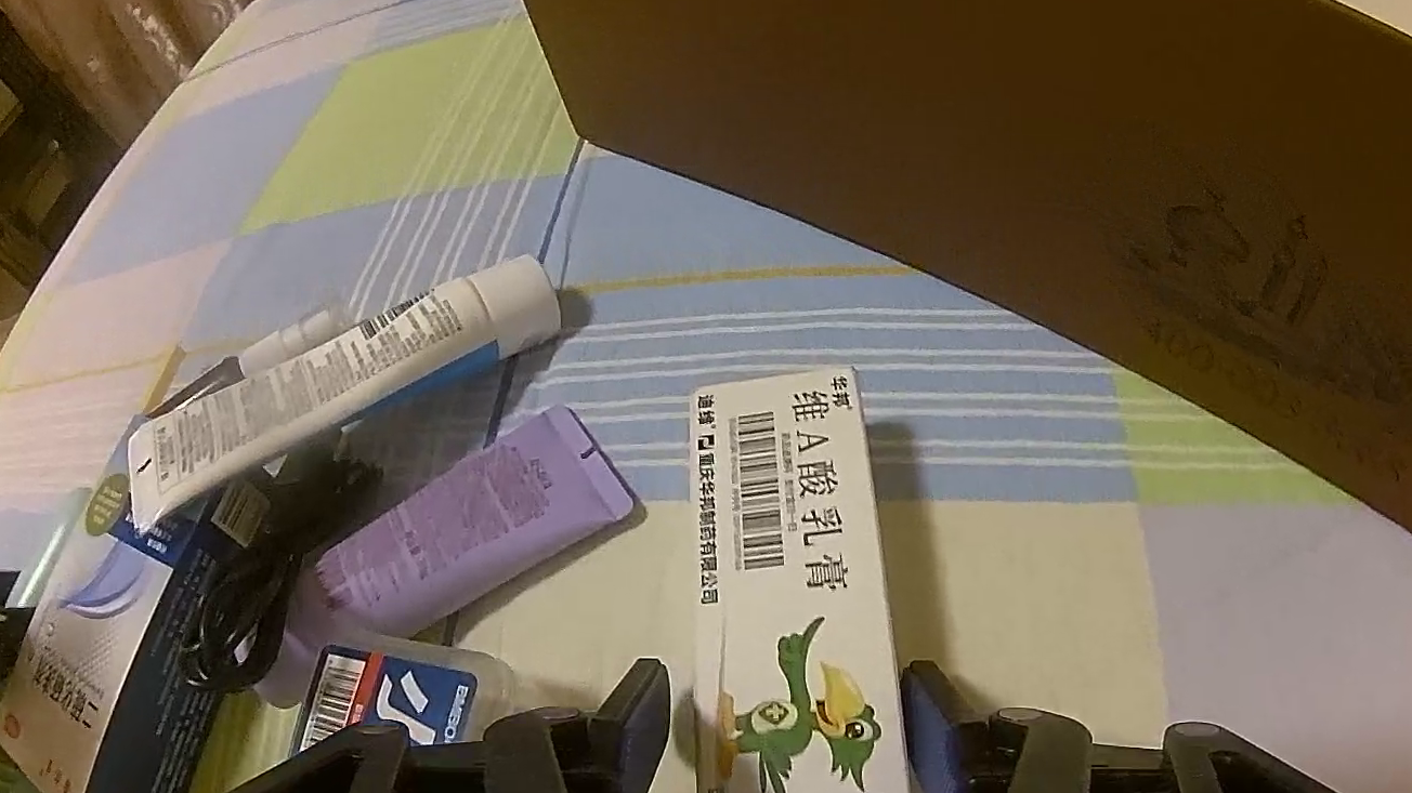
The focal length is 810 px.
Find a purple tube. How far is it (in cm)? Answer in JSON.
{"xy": [472, 526], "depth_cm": 18.8}
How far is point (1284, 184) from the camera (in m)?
0.124
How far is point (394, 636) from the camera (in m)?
0.176
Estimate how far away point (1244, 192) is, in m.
0.132
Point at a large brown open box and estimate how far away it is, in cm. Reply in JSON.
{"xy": [1058, 169], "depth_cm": 16.0}
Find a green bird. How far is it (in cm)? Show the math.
Pixel: (781, 727)
Edge pixels: (720, 770), (861, 691)
Apparent size = sqrt((861 - 720)^2 + (770 - 691)^2) = 162 px
Actual size ≈ 2.5 cm
Depth = focal length * actual size / apparent size = 810 * 2.5 / 162 = 12.5 cm
